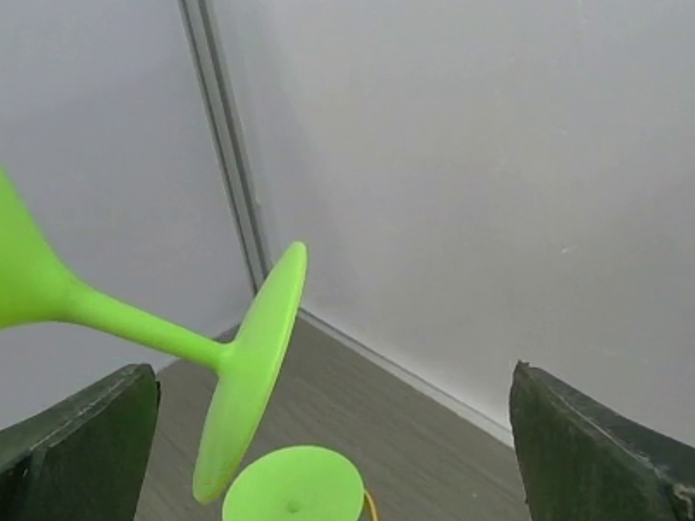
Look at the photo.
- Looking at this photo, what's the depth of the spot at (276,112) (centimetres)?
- Close to 79.6 centimetres.
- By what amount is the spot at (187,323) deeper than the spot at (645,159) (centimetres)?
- Roughly 47.8 centimetres farther from the camera.
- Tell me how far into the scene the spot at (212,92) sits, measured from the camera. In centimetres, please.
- Estimated at 84.6 centimetres.
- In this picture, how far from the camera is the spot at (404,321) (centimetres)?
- 78.6 centimetres from the camera.
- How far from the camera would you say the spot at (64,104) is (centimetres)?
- Approximately 75.1 centimetres.
